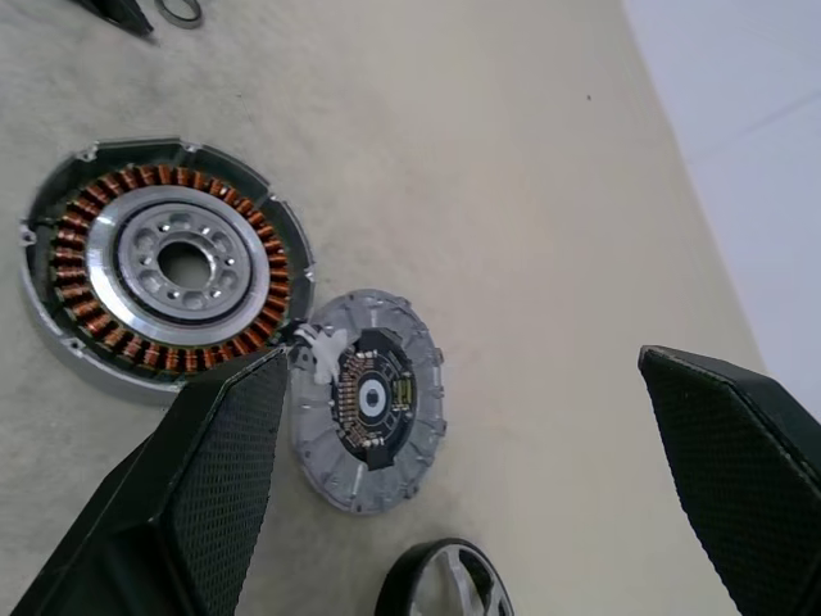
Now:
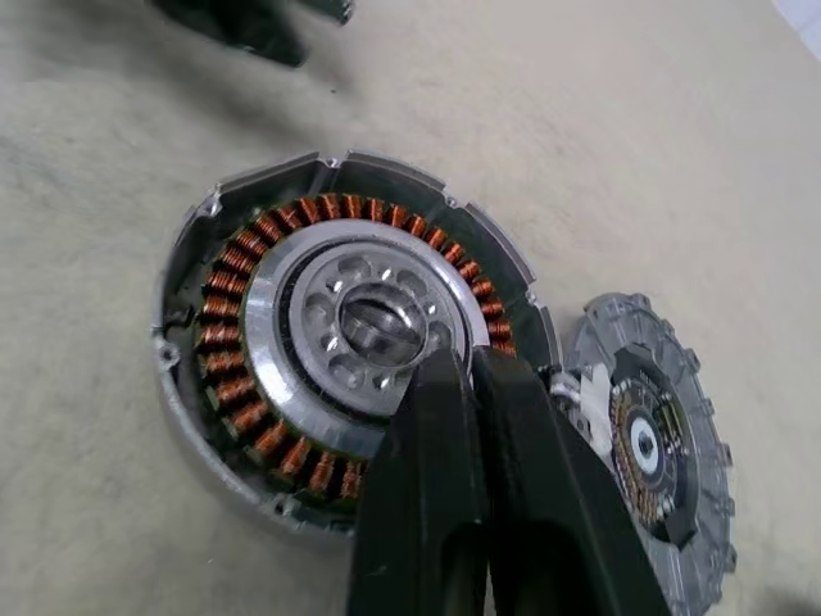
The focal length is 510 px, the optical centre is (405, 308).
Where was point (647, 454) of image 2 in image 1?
[372, 404]
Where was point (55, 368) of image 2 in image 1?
out of view
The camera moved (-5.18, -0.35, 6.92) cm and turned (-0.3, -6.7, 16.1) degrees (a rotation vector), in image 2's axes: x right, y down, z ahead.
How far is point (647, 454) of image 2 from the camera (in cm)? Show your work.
In image 1: (372, 404)
Lens distortion: small
With the camera's turn undone = (372, 404) rotated by (0.3, 6.7, -16.1) degrees = (459, 399)
Shift in x = 459 - 647 = -188 px
Pixels from centre = 459 - 405 = 54 px
Depth = (focal length * move right - pixels from centre * move ahead) / shift = (510 * (-5.18) - 54 * 6.92) / (-188) = (-2641.8 - 373.68) / (-188) = -3015.48 / (-188) = 16.0 cm
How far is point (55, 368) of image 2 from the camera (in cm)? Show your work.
In image 1: out of view, so can't triangulate
Depth by eye ~ 10.9 cm
